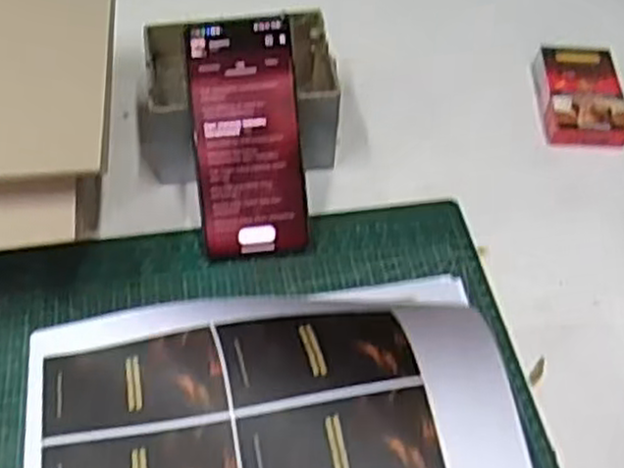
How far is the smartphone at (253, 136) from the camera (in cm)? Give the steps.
Opposite edges: (234, 20), (257, 254)
True size across the line of sight ≈ 16.2 cm
Size in the image = √((257 − 234)² + (254 − 20)²) = 235 px
Focal length ≈ 750 px
Depth = focal length × true size / size in the image = 750 × 16.2 / 235 = 51.7 cm
